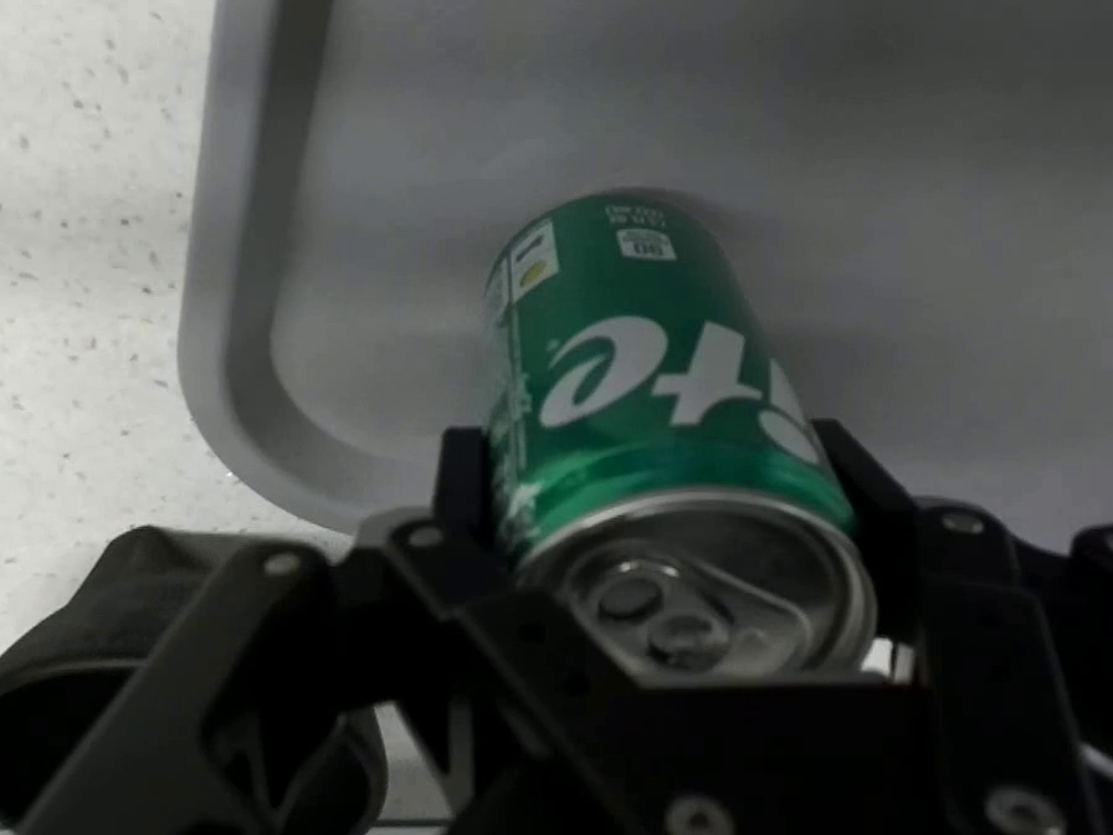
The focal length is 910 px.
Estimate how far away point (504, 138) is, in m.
0.201
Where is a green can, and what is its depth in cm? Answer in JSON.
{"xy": [672, 510], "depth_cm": 12.5}
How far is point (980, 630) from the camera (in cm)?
9.0
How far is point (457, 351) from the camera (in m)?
0.238
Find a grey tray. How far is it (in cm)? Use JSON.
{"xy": [948, 118], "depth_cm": 19.8}
